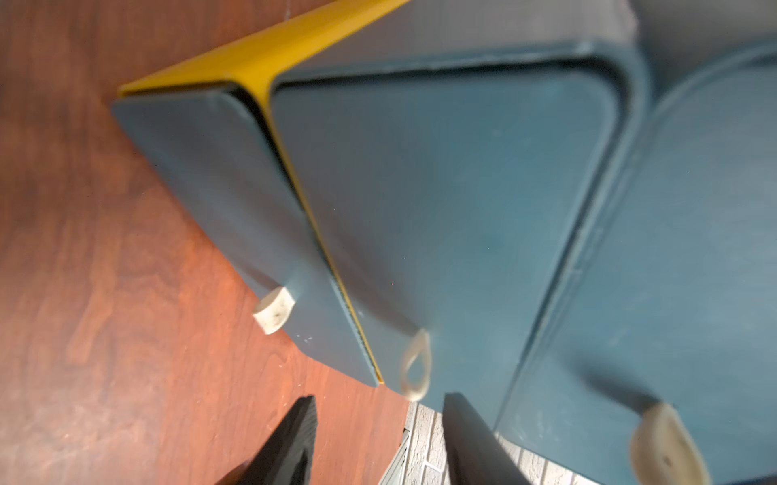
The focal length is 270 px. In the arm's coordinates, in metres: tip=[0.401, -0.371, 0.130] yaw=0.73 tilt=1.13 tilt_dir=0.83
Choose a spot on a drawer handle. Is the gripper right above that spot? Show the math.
Drawer handle: at (414, 391)
Spot straight below the gripper: (193, 320)
Gap right in the image ~ 0.016 m
Gap up in the image ~ -0.008 m
Image right, in the arm's axes = (cos(yaw), sin(yaw)) = (cos(0.73), sin(0.73)) = (0.745, 0.667)
Image up, in the arm's axes = (-sin(yaw), cos(yaw)) = (-0.667, 0.745)
Move = gap right * image right + gap up * image up = 0.016 * (0.745, 0.667) + (-0.008) * (-0.667, 0.745) = (0.017, 0.005) m
New position = tip + move = (0.401, -0.371) + (0.017, 0.005) = (0.418, -0.366) m
Length of the move = sqrt(0.017**2 + 0.005**2) = 0.018 m
Lined up (within 0.02 m)? 0.018 < 0.02, so yes
